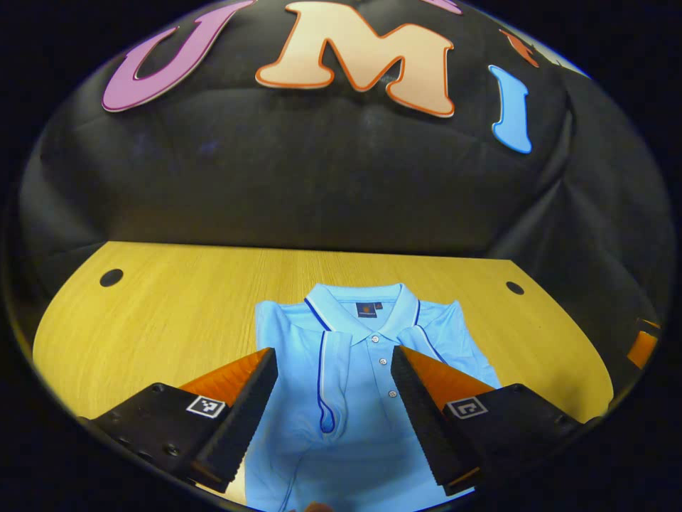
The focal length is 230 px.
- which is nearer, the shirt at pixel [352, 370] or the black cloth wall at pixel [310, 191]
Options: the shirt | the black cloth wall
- the shirt
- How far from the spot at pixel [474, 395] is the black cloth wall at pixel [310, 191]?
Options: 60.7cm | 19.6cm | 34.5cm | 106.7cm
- 34.5cm
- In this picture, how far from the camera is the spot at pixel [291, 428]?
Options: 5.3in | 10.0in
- 5.3in
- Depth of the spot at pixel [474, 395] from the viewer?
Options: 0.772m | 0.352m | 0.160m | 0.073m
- 0.073m
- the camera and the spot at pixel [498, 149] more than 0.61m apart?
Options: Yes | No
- No
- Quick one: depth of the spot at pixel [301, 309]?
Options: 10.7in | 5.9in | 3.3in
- 10.7in
